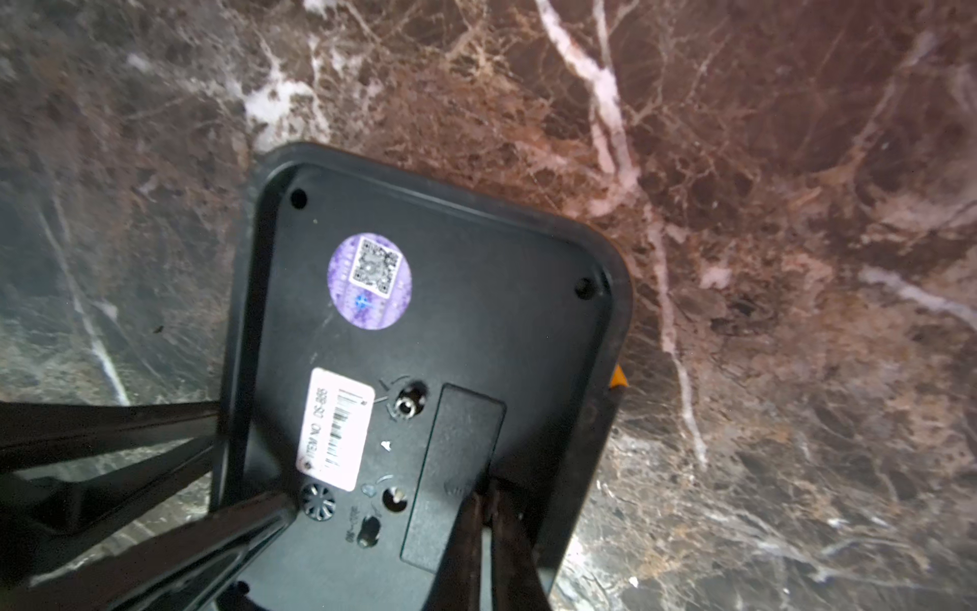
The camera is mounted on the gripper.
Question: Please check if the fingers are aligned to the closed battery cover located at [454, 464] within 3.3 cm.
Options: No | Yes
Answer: Yes

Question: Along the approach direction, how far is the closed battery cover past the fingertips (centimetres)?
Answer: 0.5 cm

